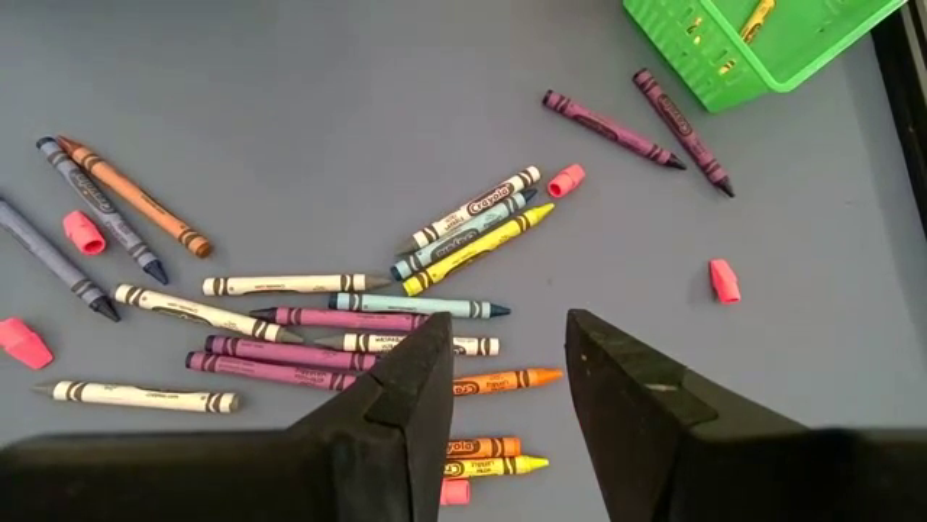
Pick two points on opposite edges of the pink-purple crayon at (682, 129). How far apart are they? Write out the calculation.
Physical size ≈ 9.0 cm
Edge pixels: (639, 72), (733, 196)
Size in pixels = √((733 - 639)² + (196 - 72)²) = 156 px
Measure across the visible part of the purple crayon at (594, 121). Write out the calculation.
Physical size ≈ 9.2 cm
Edge pixels: (544, 96), (686, 168)
Size in pixels = √((686 - 544)² + (168 - 96)²) = 159 px
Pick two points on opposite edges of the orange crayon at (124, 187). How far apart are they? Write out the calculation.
Physical size ≈ 9.4 cm
Edge pixels: (58, 136), (209, 253)
Size in pixels = √((209 - 58)² + (253 - 136)²) = 191 px
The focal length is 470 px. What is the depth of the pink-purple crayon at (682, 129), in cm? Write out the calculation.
Depth = focal length · physical size / size in pixels = 470 · 9.0 / 156 = 27.1 cm
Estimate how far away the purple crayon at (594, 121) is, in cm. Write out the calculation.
Depth = focal length · physical size / size in pixels = 470 · 9.2 / 159 = 27.2 cm
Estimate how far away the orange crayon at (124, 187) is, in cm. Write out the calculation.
Depth = focal length · physical size / size in pixels = 470 · 9.4 / 191 = 23.1 cm
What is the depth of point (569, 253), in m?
0.259
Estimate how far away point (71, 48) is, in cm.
24.1
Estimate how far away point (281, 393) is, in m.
0.228
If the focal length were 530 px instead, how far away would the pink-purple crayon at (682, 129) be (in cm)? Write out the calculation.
Depth = focal length · physical size / size in pixels = 530 · 9.0 / 156 = 30.6 cm
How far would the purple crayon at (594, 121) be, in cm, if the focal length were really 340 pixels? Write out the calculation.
Depth = focal length · physical size / size in pixels = 340 · 9.2 / 159 = 19.7 cm
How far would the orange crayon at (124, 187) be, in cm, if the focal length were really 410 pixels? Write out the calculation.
Depth = focal length · physical size / size in pixels = 410 · 9.4 / 191 = 20.2 cm
